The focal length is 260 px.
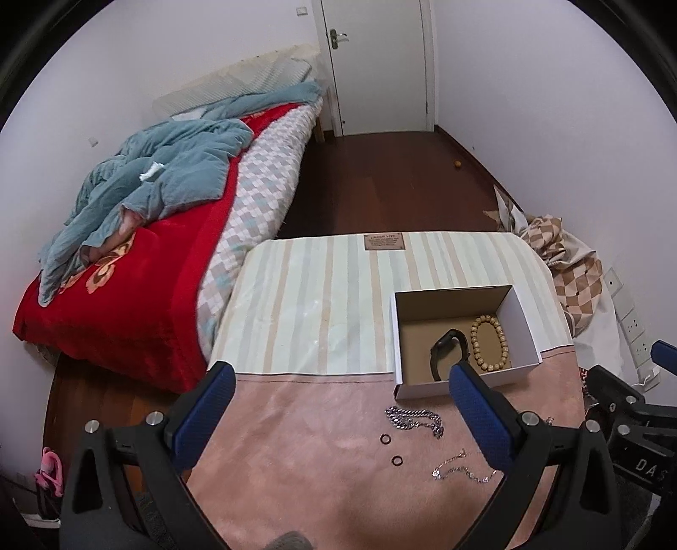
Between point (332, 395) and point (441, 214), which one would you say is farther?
point (441, 214)

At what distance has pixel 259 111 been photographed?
138.0cm

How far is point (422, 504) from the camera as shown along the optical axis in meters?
0.215

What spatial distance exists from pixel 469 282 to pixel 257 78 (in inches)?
86.47

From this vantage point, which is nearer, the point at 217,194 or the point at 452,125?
the point at 217,194

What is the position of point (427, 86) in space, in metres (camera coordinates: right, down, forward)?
(0.773, -1.771, 1.689)

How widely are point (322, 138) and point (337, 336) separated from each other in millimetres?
2174

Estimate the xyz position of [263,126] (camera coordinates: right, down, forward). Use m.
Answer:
(-0.371, -0.778, 1.043)

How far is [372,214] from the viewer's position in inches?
51.08

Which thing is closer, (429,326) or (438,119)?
(429,326)

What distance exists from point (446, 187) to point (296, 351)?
4.719ft

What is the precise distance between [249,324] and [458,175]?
1634 millimetres

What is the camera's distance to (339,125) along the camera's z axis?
2047 millimetres

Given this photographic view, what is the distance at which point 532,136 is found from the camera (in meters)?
0.814

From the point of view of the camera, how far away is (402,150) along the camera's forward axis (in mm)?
1785

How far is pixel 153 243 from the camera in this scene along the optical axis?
1.666 ft

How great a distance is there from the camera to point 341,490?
0.791ft
